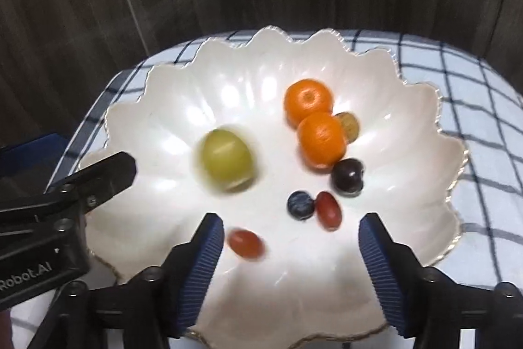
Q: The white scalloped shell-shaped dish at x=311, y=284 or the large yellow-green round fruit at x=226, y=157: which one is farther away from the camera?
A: The large yellow-green round fruit is further.
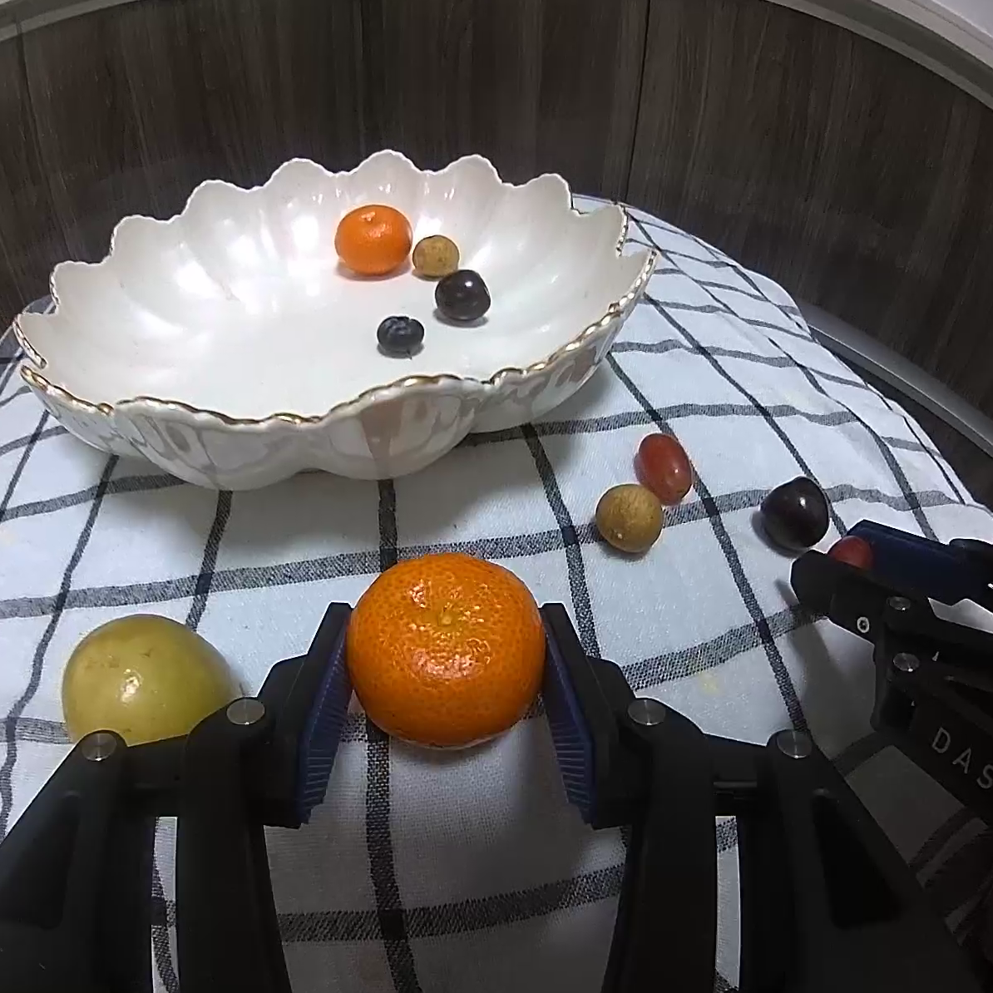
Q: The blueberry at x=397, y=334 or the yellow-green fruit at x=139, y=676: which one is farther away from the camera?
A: The blueberry is further.
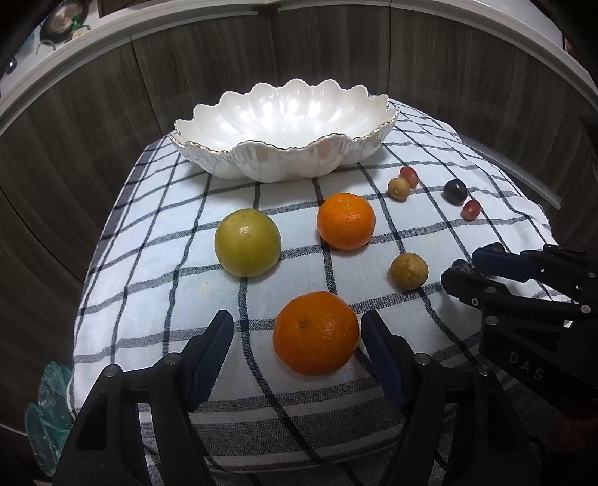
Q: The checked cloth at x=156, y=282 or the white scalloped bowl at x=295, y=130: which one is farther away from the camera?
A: The white scalloped bowl is further.
